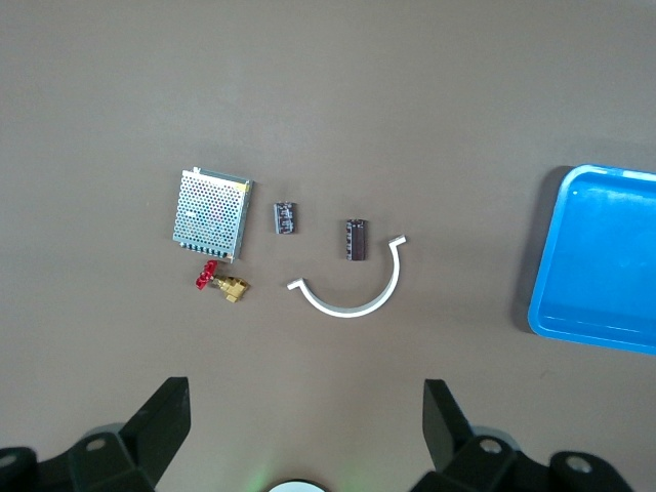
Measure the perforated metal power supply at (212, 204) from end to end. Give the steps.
Actual size ≈ 12.4 cm
Edge pixels: (203, 252), (218, 173)
Apparent size = sqrt((218 - 203)^2 + (252 - 173)^2) = 80 px
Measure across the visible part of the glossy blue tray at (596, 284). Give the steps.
Actual size ≈ 26.2 cm
Edge pixels: (590, 343), (617, 168)
Apparent size = sqrt((617 - 590)^2 + (343 - 168)^2) = 177 px
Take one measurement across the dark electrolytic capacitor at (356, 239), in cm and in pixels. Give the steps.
Actual size ≈ 6.1 cm
Edge pixels: (356, 219), (356, 259)
Apparent size = 259 - 219 = 40 px
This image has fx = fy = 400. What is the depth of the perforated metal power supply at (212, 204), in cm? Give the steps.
Depth = focal length * actual size / apparent size = 400 * 12.4 / 80 = 62.0 cm
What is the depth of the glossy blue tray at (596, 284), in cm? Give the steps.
Depth = focal length * actual size / apparent size = 400 * 26.2 / 177 = 59.2 cm
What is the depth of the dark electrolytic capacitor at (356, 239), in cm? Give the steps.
Depth = focal length * actual size / apparent size = 400 * 6.1 / 40 = 61.0 cm
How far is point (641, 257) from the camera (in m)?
0.601
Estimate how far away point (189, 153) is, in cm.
62.6
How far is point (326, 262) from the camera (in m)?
0.642
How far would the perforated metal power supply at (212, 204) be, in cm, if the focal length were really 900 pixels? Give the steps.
Depth = focal length * actual size / apparent size = 900 * 12.4 / 80 = 139.5 cm
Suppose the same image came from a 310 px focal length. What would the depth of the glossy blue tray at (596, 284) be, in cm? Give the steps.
Depth = focal length * actual size / apparent size = 310 * 26.2 / 177 = 45.9 cm
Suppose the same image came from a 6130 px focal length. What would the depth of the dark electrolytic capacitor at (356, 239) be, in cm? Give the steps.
Depth = focal length * actual size / apparent size = 6130 * 6.1 / 40 = 934.8 cm
